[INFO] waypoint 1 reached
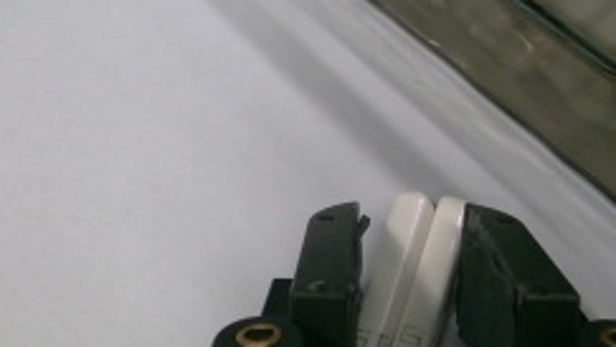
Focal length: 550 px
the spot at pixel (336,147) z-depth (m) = 0.126
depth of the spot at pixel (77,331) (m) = 0.111
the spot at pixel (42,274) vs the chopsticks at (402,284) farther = spot at pixel (42,274)
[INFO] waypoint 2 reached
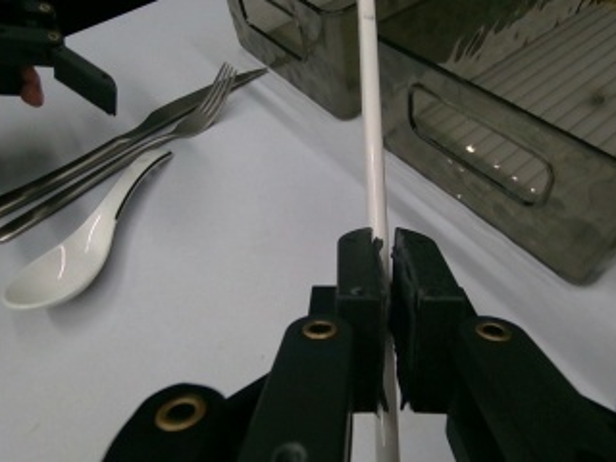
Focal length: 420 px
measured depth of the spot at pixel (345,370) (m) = 0.059
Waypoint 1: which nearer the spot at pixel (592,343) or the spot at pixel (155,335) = spot at pixel (592,343)
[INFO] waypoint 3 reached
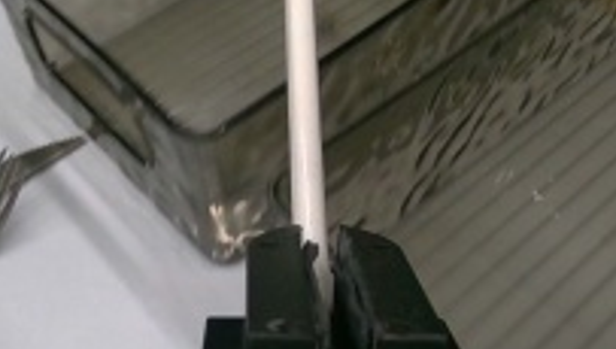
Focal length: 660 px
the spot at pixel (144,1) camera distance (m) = 0.343
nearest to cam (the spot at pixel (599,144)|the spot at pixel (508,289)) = spot at pixel (508,289)
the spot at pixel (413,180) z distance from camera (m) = 0.252
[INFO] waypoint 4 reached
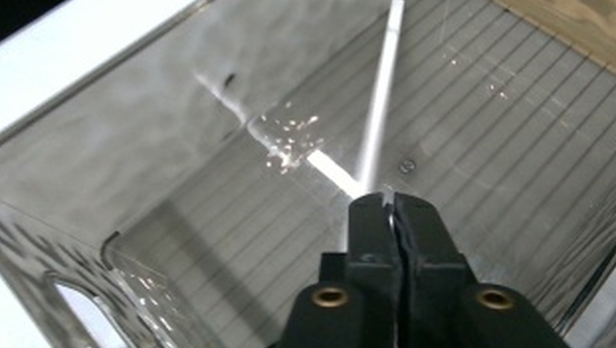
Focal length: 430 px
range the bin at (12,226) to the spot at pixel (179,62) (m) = 0.080
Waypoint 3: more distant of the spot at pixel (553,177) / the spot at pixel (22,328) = spot at pixel (553,177)
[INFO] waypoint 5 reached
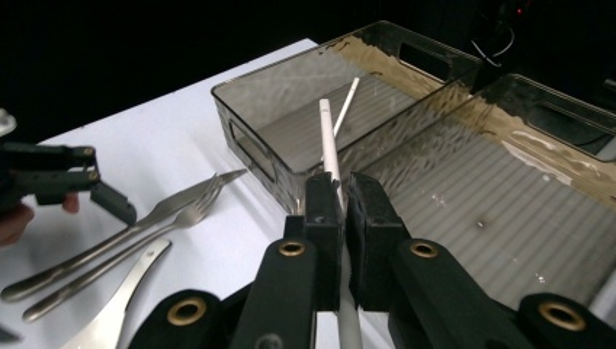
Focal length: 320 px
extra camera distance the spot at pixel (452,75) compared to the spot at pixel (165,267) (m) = 0.104
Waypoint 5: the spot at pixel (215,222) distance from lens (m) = 0.309
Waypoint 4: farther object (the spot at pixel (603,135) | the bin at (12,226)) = spot at pixel (603,135)
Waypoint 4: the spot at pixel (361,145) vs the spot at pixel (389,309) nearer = spot at pixel (389,309)
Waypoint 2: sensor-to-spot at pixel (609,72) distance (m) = 0.273
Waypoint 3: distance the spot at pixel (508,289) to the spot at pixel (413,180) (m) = 0.053
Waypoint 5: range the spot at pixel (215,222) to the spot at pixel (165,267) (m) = 0.059
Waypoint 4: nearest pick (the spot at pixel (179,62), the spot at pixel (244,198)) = spot at pixel (179,62)
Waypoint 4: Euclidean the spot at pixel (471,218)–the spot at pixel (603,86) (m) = 0.101
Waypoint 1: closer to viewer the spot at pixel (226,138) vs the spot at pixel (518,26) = spot at pixel (518,26)
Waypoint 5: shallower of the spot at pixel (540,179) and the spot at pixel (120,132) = spot at pixel (540,179)
